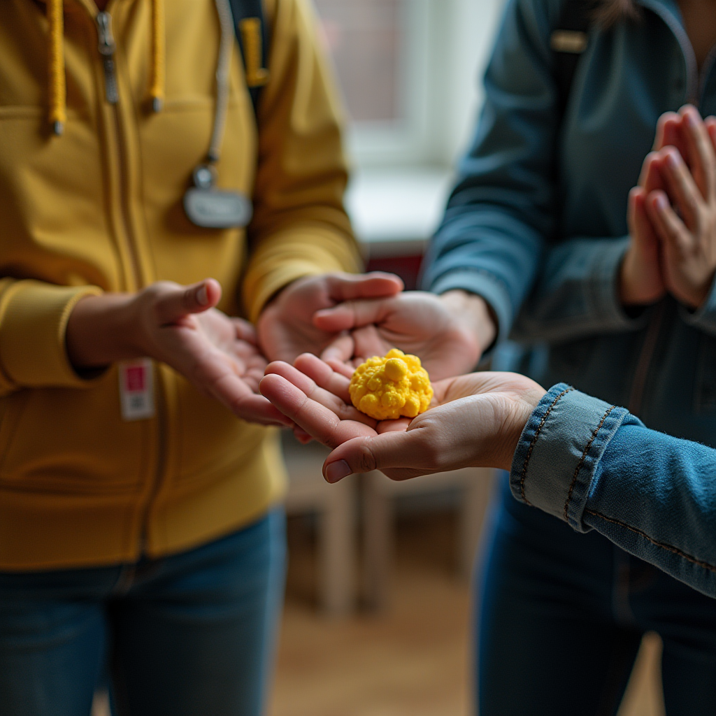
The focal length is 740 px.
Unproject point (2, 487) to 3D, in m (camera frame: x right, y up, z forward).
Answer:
(-0.43, -0.16, 0.90)

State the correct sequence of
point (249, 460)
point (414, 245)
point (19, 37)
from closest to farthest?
1. point (19, 37)
2. point (249, 460)
3. point (414, 245)

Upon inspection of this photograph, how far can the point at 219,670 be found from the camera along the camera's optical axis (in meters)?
1.01

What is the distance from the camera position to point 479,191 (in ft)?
3.67

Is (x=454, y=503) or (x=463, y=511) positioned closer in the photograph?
(x=463, y=511)

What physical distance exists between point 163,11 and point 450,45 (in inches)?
83.3

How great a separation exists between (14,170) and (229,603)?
610 millimetres

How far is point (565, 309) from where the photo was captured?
1.04 metres

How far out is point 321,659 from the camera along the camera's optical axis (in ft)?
7.13

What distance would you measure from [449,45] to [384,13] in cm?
28

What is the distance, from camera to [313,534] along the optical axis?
2.71 meters

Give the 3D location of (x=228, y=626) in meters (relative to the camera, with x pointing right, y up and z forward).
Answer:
(-0.18, -0.36, 1.00)

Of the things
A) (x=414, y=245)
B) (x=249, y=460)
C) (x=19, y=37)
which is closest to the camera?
(x=19, y=37)

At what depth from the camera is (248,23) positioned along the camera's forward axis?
3.24ft

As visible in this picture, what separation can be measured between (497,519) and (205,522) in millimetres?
415

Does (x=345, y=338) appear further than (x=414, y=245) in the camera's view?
No

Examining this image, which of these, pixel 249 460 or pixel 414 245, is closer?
pixel 249 460

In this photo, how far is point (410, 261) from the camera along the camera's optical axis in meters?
2.27

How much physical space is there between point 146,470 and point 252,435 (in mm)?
163

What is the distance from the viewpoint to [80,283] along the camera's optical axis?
0.93 meters

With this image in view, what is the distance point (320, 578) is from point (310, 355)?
1658mm

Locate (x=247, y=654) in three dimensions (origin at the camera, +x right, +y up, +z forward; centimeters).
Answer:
(-15, -41, 104)

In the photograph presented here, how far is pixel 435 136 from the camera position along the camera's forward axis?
2.97 meters
